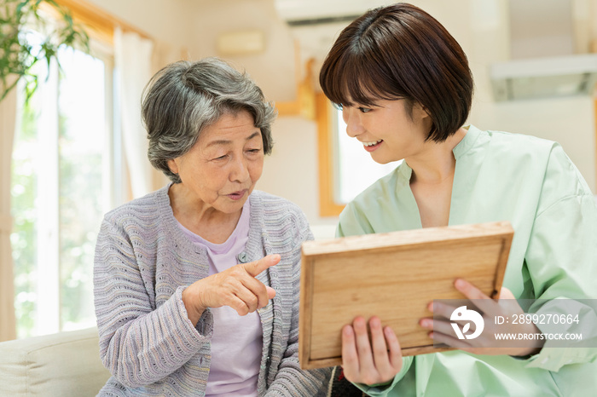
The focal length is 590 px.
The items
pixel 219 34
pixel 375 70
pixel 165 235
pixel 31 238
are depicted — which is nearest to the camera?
pixel 375 70

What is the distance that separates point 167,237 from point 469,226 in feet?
2.46

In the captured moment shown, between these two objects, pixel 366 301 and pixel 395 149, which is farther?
pixel 395 149

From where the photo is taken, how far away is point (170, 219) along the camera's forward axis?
4.53 feet

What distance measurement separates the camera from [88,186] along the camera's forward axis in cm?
394

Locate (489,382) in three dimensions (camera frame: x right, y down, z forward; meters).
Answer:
(0.36, 0.35, 1.12)

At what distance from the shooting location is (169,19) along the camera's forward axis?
4.79m

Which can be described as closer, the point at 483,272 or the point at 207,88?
the point at 483,272

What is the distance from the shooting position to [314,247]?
2.68ft

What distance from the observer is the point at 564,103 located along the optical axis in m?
3.77

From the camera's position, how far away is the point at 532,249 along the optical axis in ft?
3.62

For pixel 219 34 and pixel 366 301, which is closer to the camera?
pixel 366 301

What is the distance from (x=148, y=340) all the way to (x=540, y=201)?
0.81 m

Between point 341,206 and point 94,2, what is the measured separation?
2368mm

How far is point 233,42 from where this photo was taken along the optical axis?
16.0 ft

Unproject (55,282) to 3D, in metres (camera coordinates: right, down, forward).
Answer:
(-1.45, 0.50, 3.51)

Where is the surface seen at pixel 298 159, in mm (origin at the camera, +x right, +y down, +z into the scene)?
(4, -320, 4855)

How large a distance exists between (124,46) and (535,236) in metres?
3.60

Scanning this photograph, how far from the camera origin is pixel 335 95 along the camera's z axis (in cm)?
122

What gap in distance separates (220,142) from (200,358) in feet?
1.53

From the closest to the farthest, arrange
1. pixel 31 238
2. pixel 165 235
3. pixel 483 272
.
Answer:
pixel 483 272 < pixel 165 235 < pixel 31 238

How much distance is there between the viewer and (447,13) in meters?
4.26

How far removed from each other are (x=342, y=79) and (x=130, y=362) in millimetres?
706
